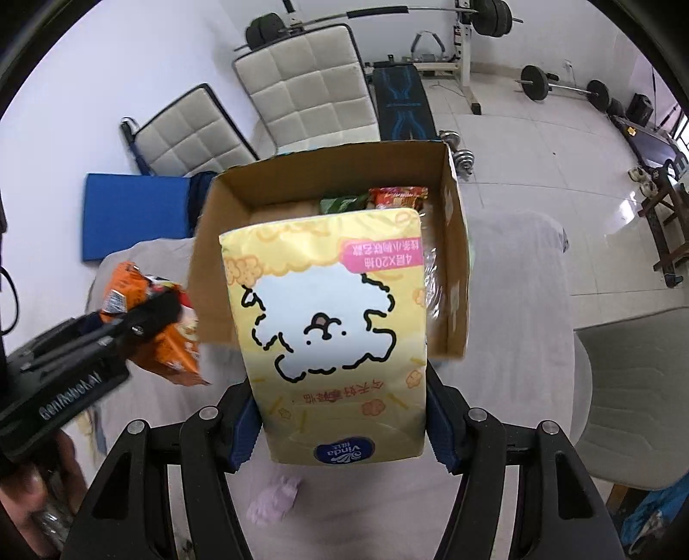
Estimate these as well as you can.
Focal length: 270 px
Measured from the camera, the surface at column 198, row 235 is 330 mm away.
The depth at the surface at column 351, row 390 is 83 mm.
Seen from the camera, the surface at column 174, row 421 lies at a depth of 384 mm.
